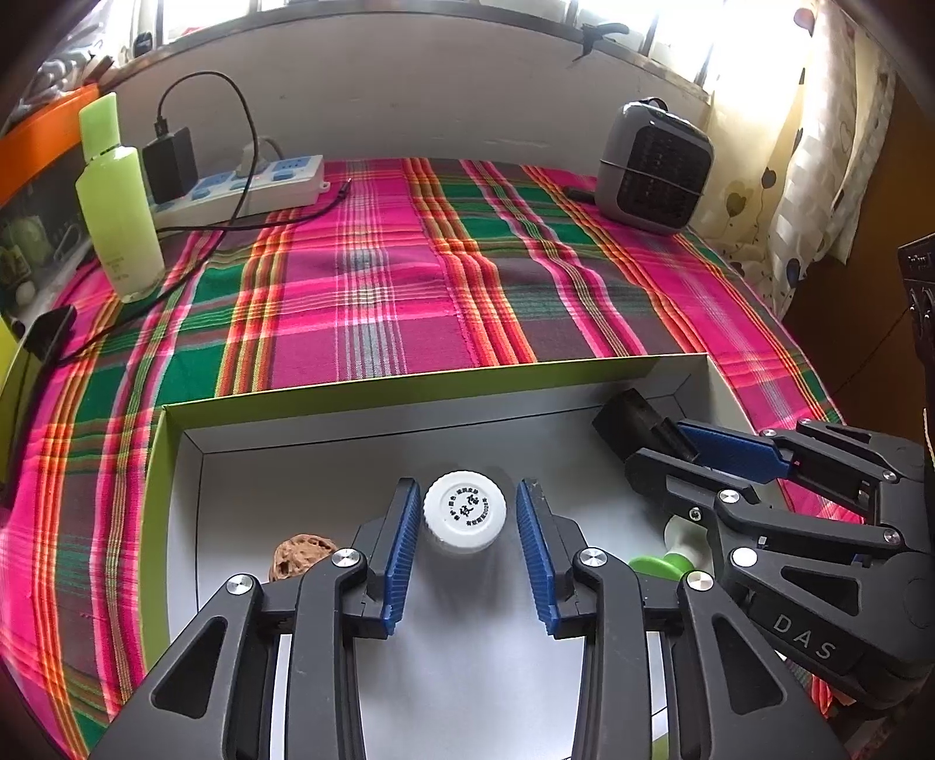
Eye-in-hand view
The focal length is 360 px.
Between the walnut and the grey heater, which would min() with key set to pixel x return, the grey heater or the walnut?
the walnut
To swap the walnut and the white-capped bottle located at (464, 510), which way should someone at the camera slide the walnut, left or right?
right
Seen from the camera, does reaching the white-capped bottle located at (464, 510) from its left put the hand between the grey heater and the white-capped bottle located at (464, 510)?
no
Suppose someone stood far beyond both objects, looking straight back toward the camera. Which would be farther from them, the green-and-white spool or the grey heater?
the green-and-white spool
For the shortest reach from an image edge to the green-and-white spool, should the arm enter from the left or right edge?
right
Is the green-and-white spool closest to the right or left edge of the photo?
right
